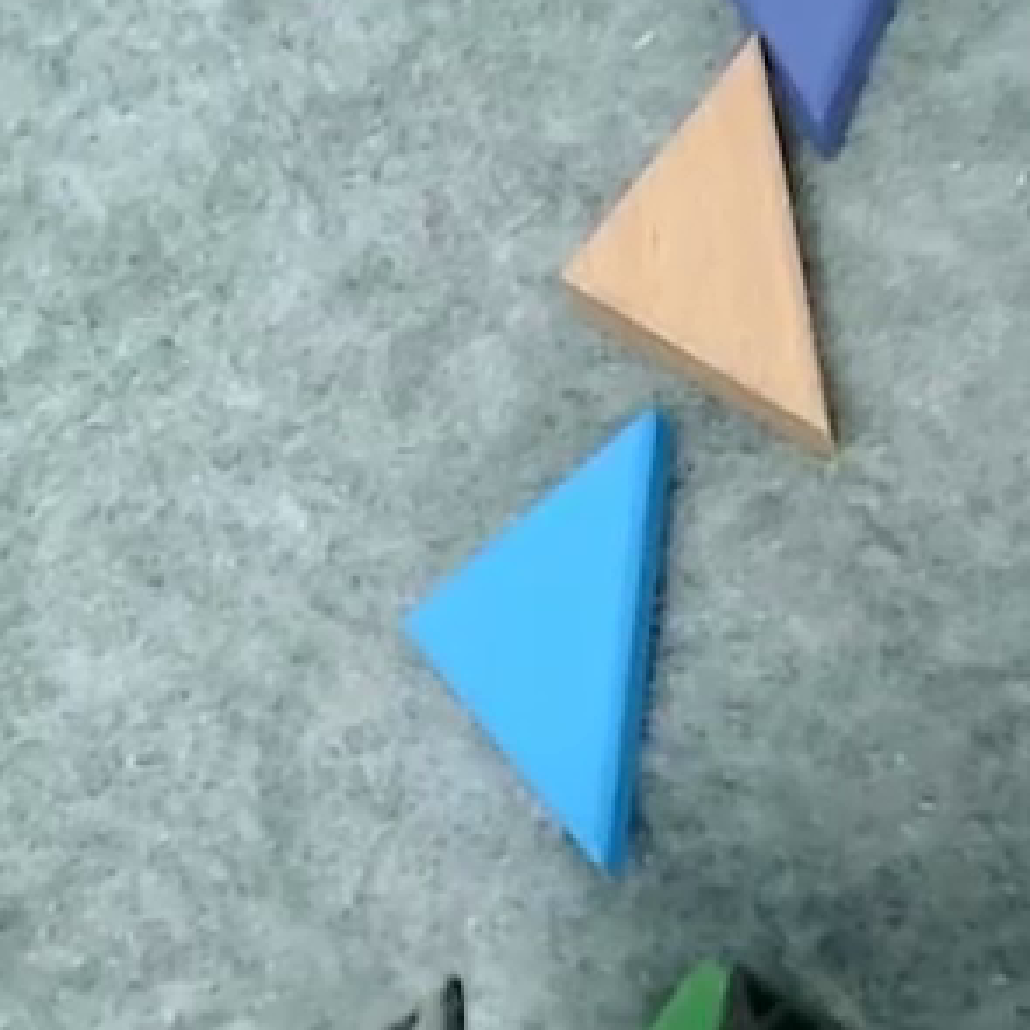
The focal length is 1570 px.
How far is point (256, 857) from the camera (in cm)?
15.1
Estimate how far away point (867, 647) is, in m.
0.139
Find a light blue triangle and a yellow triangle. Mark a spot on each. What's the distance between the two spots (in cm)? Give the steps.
Light blue triangle: pixel (539, 630), depth ≈ 14.3 cm
Yellow triangle: pixel (693, 270), depth ≈ 14.4 cm
Difference across the image ≈ 3.6 cm
Depth difference = 14.4 − 14.3 = 0.1 cm
Total distance = √(difference across the image² + depth difference²) = √(3.6² + 0.1²) = 3.6 cm
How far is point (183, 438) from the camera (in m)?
0.164
